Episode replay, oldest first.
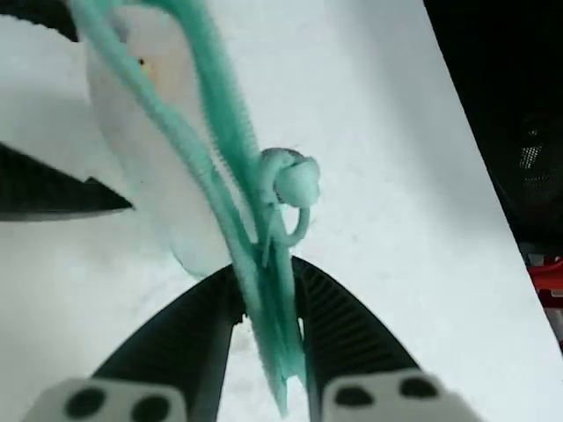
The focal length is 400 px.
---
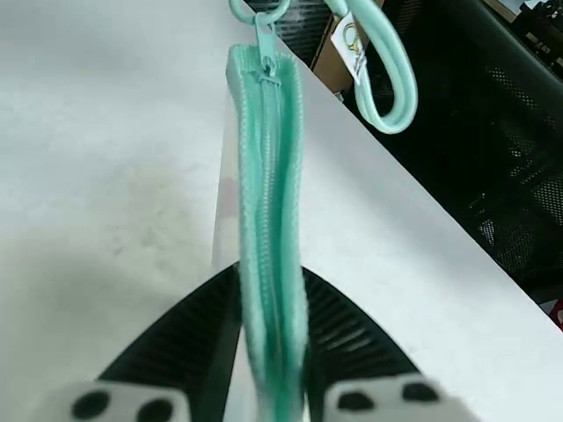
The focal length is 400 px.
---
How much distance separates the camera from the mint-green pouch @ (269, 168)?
12.6 centimeters
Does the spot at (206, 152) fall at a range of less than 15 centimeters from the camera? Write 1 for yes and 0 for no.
0
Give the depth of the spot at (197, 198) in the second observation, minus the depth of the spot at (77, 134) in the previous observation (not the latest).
5.9 centimeters
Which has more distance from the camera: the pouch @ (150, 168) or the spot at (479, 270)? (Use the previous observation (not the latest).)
the spot at (479, 270)
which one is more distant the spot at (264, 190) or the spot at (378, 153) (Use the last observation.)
the spot at (378, 153)
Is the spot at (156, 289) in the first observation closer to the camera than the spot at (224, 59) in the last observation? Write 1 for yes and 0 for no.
1
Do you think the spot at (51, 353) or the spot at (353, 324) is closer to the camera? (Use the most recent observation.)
the spot at (353, 324)
